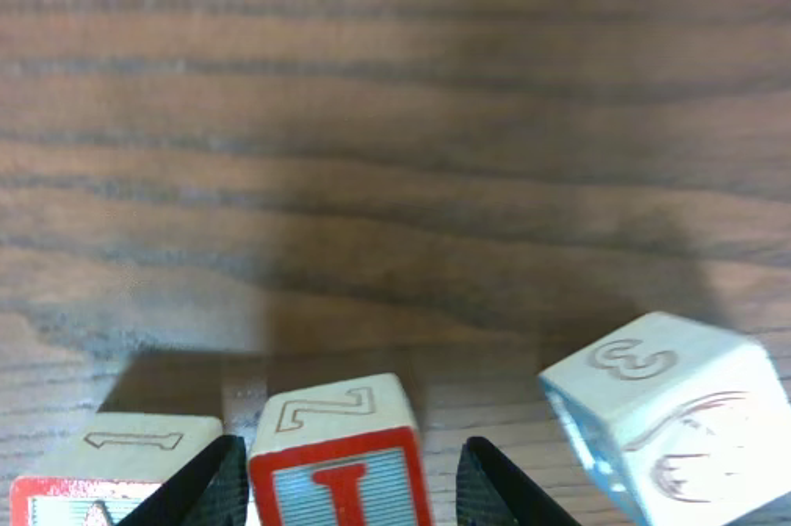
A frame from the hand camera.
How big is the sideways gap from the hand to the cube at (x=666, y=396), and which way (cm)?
Right 5.6 centimetres
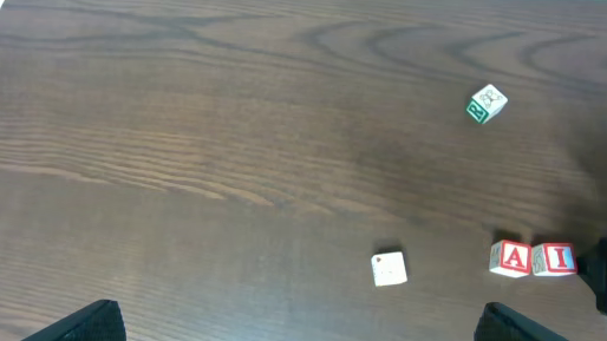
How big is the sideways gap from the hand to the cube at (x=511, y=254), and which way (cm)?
Right 22.3 centimetres
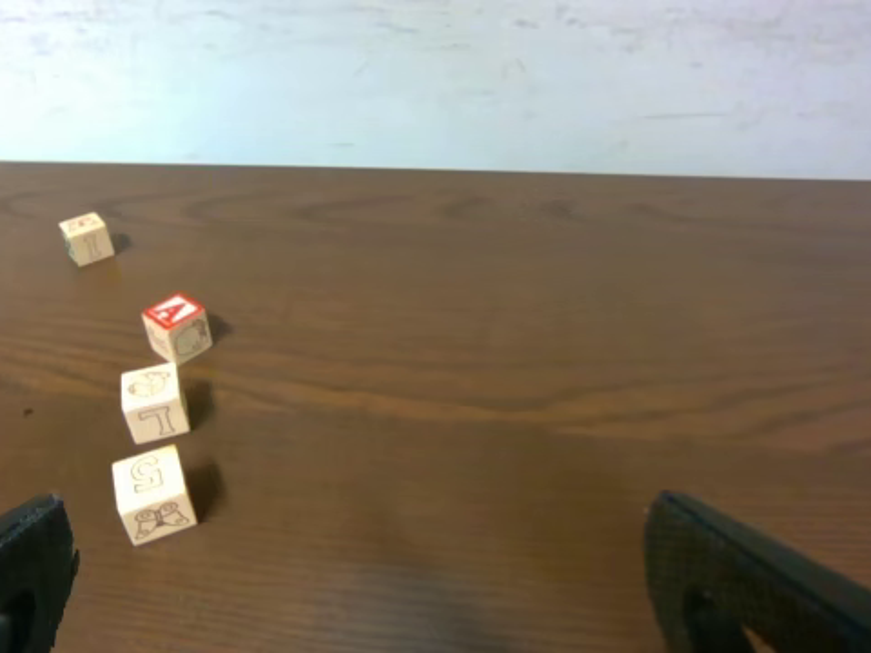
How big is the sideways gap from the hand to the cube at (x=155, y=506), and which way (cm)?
Left 8.7 centimetres
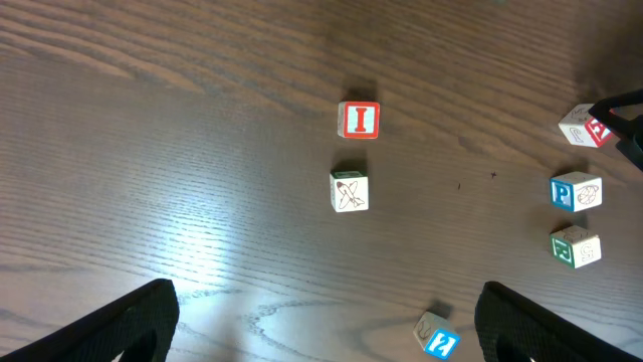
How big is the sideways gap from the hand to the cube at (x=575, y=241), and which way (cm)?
Right 25.7 centimetres
